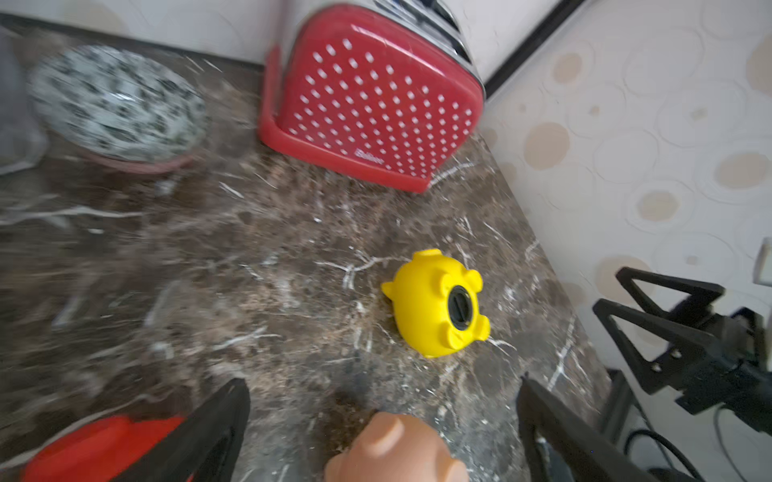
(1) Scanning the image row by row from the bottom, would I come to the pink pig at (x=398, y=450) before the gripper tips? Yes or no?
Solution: Yes.
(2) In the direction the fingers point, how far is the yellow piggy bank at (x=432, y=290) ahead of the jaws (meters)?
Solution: About 0.169m along the axis.
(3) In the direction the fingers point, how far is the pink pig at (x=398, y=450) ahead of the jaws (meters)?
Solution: About 0.058m along the axis.
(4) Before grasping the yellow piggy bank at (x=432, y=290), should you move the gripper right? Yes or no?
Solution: Yes.
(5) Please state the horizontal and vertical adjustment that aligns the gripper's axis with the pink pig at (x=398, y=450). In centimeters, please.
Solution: You'd move 1.3cm right and 14.8cm down.
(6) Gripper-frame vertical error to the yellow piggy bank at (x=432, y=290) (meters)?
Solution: Shift 0.083m down.
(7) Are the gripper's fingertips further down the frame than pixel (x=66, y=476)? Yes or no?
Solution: No.
